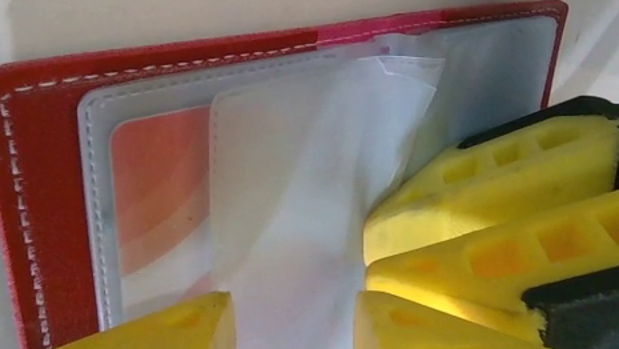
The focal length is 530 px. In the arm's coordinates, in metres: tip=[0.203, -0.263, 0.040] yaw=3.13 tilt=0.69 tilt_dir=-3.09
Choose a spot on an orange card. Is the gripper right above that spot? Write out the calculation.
Orange card: at (159, 191)
Going straight down, the gripper lands at: (235, 266)
Error right in the image ≈ -0.013 m
Error up in the image ≈ 0.023 m
Image right, in the arm's axes = (cos(yaw), sin(yaw)) = (cos(3.13), sin(3.13)) = (-1.000, 0.012)
Image up, in the arm's axes = (-sin(yaw), cos(yaw)) = (-0.012, -1.000)
Move = error right · image right + error up · image up = -0.013 · (-1.000, 0.012) + 0.023 · (-0.012, -1.000) = (0.013, -0.023) m
Target = tip + move = (0.203, -0.263) + (0.013, -0.023) = (0.216, -0.286) m
Length of the move = √(0.013² + (-0.023)²) = 0.026 m
Lined up (within 0.02 m)? 0.026 ≥ 0.02, so no
